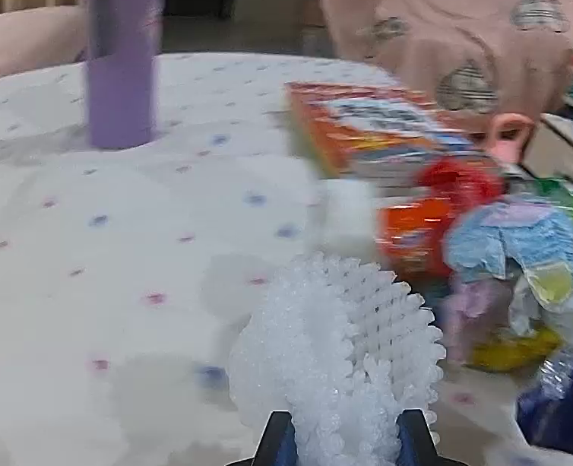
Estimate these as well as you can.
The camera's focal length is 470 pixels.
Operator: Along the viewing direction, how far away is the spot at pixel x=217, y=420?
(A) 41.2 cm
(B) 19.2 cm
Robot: B
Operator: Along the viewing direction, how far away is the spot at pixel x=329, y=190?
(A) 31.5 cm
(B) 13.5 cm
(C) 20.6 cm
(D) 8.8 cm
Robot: C
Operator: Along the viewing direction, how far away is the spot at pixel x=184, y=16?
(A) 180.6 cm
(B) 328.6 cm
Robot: B
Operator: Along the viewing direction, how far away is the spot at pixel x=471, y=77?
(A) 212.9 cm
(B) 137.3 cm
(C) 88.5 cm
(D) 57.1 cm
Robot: B
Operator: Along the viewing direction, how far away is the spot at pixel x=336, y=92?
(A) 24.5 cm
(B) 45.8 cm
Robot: B
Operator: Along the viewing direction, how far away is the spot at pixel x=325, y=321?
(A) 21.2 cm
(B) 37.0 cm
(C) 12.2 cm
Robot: C
